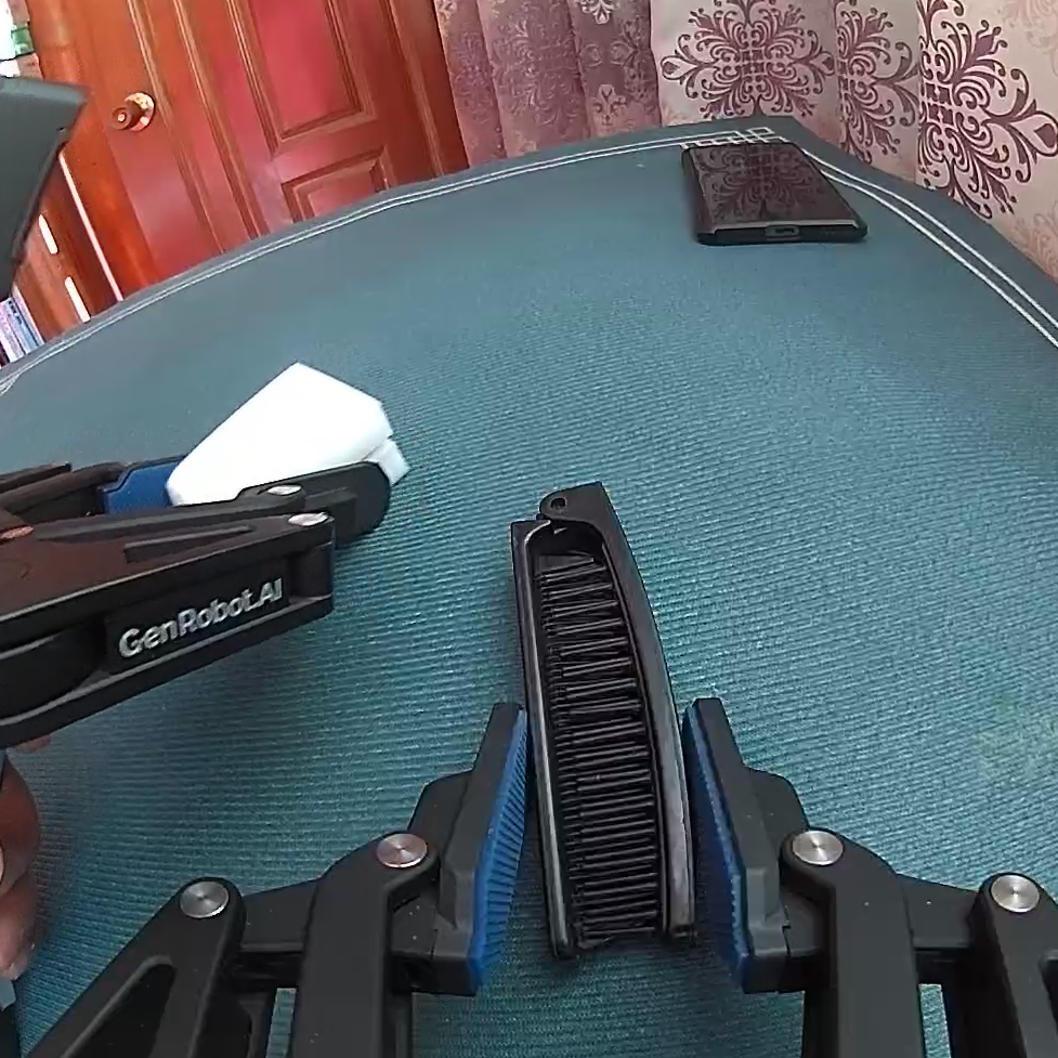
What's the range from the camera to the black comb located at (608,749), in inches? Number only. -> 4.4
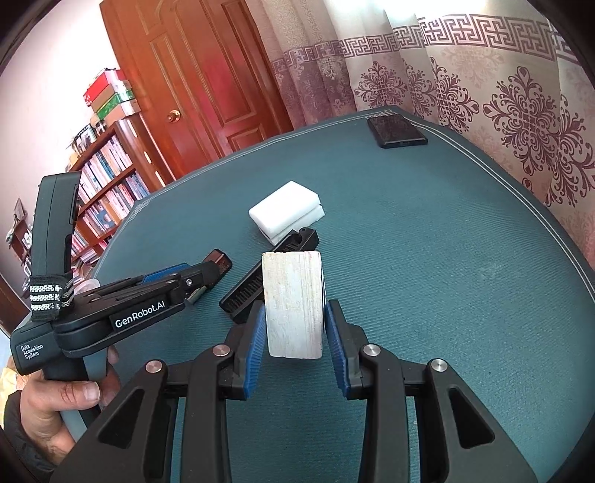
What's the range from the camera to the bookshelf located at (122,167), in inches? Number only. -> 37.7
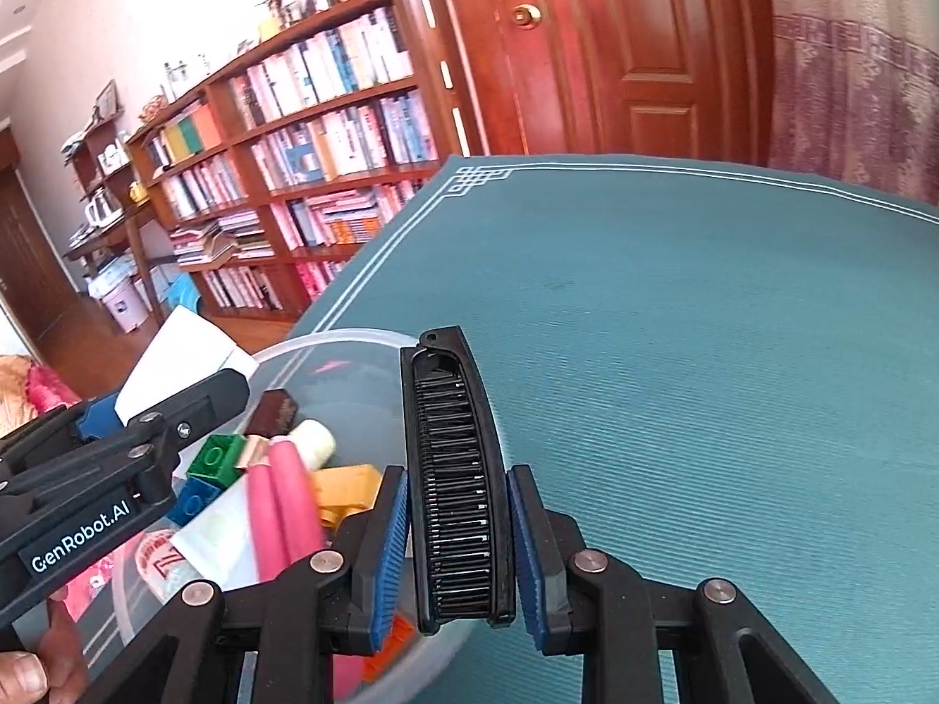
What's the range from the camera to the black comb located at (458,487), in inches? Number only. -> 4.5
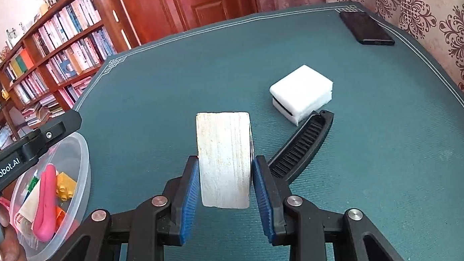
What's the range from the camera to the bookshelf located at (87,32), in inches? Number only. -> 39.5
